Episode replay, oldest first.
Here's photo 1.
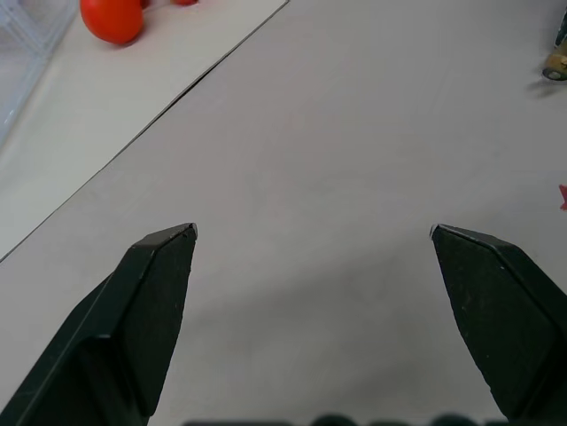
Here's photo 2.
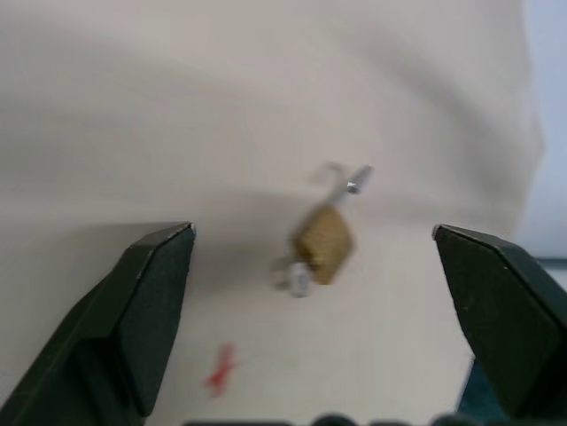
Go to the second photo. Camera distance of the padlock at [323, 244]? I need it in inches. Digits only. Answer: 5.4
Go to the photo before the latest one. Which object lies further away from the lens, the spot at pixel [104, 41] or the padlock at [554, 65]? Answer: spot at pixel [104, 41]
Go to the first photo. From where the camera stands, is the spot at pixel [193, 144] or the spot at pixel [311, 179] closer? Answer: spot at pixel [311, 179]
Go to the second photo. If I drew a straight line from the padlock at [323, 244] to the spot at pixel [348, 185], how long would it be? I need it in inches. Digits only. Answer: 1.2
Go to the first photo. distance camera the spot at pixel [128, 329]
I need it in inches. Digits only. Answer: 2.4
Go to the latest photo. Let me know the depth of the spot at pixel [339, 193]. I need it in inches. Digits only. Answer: 5.8
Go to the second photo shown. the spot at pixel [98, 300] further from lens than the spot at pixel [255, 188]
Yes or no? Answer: no
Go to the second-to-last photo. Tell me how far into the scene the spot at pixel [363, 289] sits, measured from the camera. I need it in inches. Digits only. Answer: 5.7
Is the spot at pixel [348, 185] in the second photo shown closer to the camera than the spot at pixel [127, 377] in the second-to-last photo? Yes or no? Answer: no
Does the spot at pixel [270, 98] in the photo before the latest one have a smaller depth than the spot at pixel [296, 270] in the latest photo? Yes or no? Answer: no
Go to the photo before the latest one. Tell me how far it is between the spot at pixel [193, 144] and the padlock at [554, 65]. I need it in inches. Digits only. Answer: 7.9
